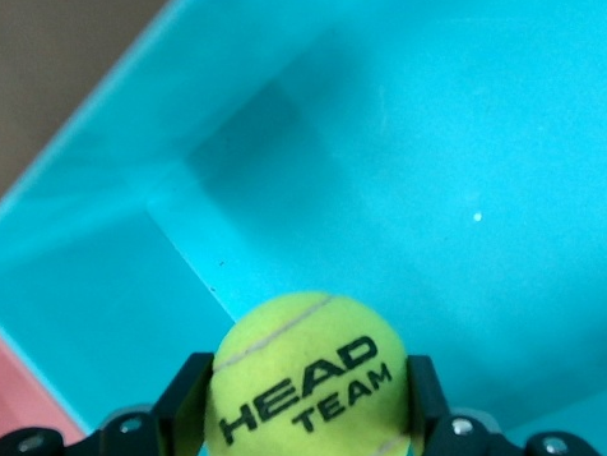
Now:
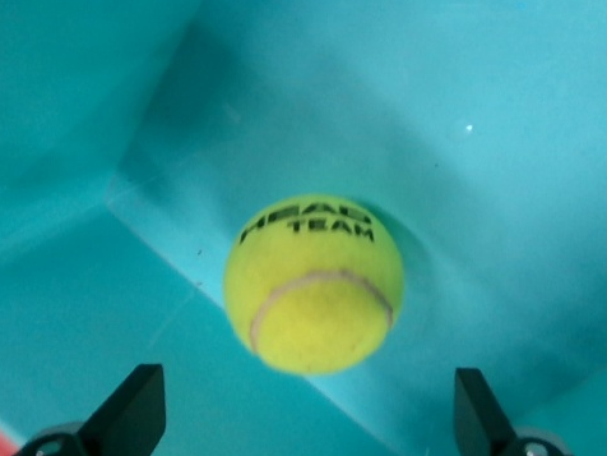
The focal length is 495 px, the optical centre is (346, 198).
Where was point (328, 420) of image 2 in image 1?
hidden
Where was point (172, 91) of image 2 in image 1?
[237, 128]
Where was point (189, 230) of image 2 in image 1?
[216, 241]
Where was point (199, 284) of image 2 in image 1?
[211, 286]
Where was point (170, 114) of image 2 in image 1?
[229, 145]
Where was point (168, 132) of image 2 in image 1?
[223, 159]
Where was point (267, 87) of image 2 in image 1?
[320, 146]
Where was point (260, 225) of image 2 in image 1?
moved
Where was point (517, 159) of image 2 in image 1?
[500, 244]
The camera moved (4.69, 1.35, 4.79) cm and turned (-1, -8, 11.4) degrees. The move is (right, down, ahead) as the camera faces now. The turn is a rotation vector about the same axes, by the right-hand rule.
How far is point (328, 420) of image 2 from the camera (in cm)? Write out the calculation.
Same point in image 1: hidden, so can't triangulate
Estimated depth: about 24.7 cm
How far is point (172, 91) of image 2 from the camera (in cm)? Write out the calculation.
Same point in image 1: (237, 128)
Lens distortion: small
With the camera's turn undone = (237, 128) rotated by (1, 8, -11.4) degrees = (295, 137)
Disparity in x = 295 - 172 = 123 px
Pixels from centre = 295 - 346 = -51 px
Depth = (focal length * move right - pixels from centre * move ahead) / disparity = (495 * 4.69 - (-51) * 4.79) / 123 = (2321.55 - (-244.29)) / 123 = 2565.84 / 123 = 20.9 cm
